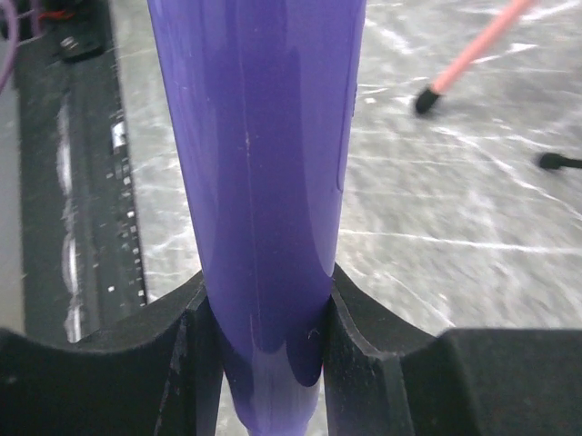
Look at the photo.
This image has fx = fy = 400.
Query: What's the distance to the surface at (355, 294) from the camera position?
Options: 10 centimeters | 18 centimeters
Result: 10 centimeters
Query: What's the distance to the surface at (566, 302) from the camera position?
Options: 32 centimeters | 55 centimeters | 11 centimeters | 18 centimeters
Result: 32 centimeters
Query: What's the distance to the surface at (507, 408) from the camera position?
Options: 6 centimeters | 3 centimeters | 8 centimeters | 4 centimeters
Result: 3 centimeters
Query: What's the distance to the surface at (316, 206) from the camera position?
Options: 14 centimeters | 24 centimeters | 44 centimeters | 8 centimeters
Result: 8 centimeters
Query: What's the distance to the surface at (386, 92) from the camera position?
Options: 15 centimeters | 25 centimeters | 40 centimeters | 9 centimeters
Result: 40 centimeters
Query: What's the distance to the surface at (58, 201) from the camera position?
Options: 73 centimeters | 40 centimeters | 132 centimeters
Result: 40 centimeters
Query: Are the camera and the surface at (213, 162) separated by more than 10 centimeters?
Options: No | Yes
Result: No
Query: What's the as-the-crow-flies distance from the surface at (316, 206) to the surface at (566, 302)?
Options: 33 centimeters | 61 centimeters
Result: 33 centimeters
